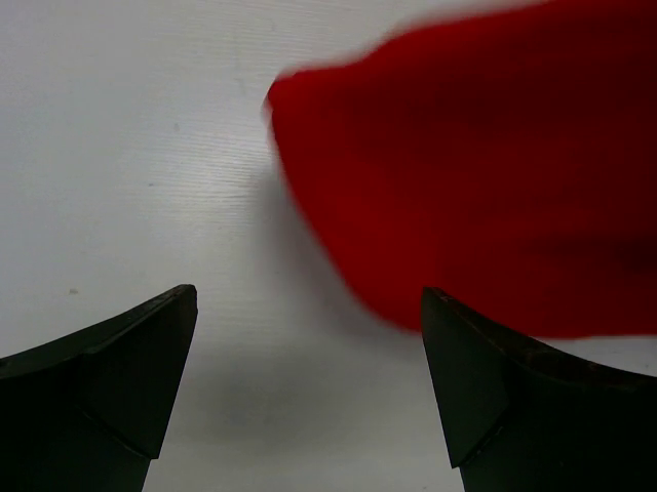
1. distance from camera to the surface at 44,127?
about 0.307 meters
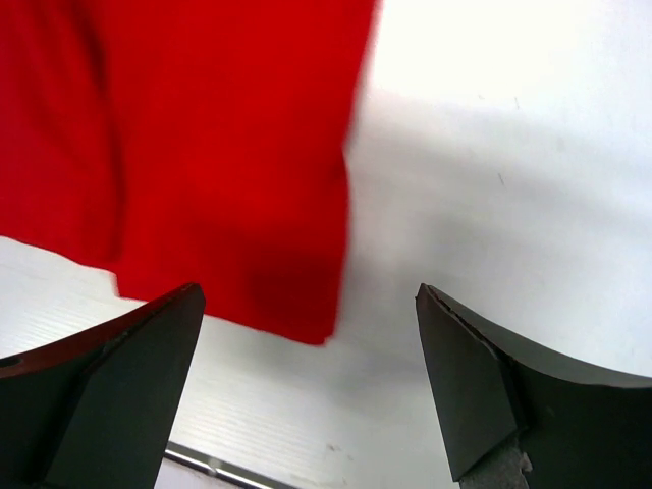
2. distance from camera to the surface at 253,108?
about 0.165 meters
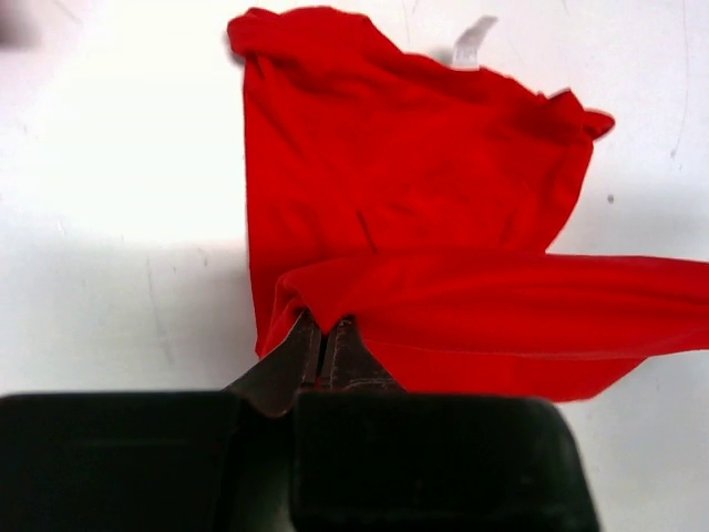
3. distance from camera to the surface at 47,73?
about 0.227 meters
